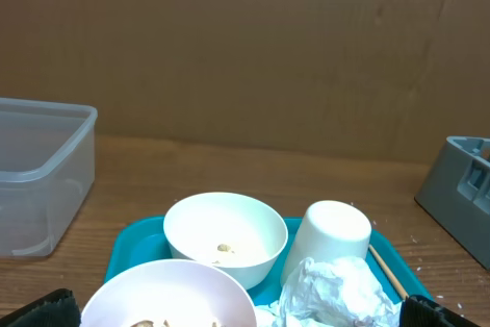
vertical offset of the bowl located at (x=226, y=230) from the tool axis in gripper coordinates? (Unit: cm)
Down 13.1 cm.

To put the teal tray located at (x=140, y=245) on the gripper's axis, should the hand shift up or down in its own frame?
Down.

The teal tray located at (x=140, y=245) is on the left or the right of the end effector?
Left.

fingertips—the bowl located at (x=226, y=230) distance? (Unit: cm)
27.4 cm.

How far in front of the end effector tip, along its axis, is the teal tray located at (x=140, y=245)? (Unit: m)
0.222 m.

